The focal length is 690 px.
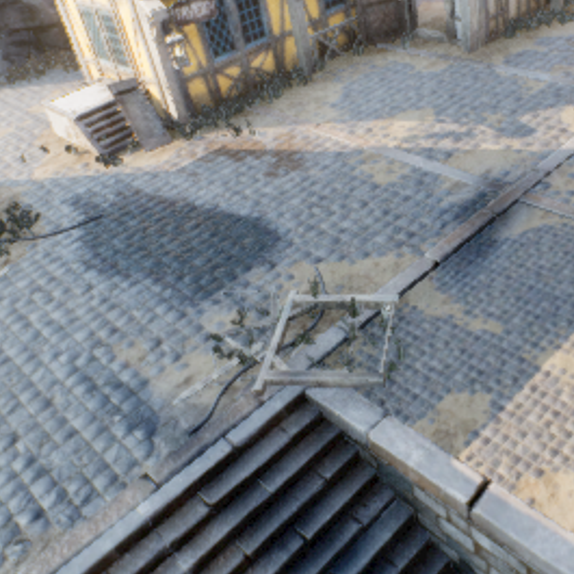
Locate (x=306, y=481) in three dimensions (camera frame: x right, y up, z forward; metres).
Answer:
(0.27, -2.15, 8.03)

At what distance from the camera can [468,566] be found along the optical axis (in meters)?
7.64

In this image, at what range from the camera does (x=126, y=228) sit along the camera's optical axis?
12.2m

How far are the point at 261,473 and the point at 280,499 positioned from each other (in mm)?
353

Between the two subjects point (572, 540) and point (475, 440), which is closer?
point (572, 540)

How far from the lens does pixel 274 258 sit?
34.8 feet

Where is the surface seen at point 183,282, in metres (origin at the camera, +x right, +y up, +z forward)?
(-1.48, 0.11, 10.62)

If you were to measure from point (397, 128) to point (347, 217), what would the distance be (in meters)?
3.10

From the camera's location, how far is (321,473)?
8.07m

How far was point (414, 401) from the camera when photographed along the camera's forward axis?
7.89m

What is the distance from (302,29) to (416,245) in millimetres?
7746

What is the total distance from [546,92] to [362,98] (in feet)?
12.6

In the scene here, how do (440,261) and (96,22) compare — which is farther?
(96,22)

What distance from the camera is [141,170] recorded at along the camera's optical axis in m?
13.9

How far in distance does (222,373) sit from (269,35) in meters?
9.43

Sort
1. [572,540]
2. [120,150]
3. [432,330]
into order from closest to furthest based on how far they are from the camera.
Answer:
[572,540] < [432,330] < [120,150]

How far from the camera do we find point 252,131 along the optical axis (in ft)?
46.5

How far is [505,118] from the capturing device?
41.4 ft

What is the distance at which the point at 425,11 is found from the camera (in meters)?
18.3

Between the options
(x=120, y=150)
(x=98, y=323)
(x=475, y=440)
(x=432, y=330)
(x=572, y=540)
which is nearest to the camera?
(x=572, y=540)

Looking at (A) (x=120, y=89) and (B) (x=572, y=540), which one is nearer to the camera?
(B) (x=572, y=540)

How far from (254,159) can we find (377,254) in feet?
13.9

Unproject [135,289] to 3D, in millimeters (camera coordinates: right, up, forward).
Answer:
(-2191, 22, 10737)
